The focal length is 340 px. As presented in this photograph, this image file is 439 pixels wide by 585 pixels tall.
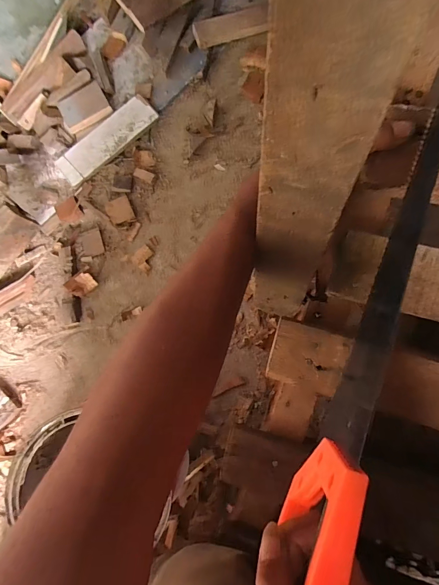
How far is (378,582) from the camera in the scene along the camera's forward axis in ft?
1.265

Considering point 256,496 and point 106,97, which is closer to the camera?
point 256,496

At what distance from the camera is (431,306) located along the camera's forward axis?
28.7cm

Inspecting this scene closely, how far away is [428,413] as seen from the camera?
0.283m

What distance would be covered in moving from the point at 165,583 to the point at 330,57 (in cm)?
34.3

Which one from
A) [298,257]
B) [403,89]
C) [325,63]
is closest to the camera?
[325,63]

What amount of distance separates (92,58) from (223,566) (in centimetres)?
72.6

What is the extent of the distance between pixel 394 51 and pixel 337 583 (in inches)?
9.67

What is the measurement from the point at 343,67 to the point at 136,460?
19.1cm

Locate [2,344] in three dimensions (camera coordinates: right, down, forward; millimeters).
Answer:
(-341, 82, 527)

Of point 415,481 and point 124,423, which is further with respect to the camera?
point 415,481

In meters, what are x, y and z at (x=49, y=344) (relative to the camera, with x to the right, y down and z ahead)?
(-0.261, 0.081, 0.515)

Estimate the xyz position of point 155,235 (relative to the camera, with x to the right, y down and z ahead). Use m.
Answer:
(-0.101, -0.090, 0.531)

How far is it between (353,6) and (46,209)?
1.825ft

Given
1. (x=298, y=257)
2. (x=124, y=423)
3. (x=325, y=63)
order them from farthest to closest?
(x=298, y=257)
(x=124, y=423)
(x=325, y=63)

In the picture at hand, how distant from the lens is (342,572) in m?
0.181

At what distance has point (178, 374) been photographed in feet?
0.647

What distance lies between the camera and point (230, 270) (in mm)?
237

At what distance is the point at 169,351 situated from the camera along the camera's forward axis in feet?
0.639

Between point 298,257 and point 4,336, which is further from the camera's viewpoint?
point 4,336

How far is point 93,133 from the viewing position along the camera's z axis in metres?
0.558

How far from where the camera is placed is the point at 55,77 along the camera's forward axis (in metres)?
0.572

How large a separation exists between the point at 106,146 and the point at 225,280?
430mm
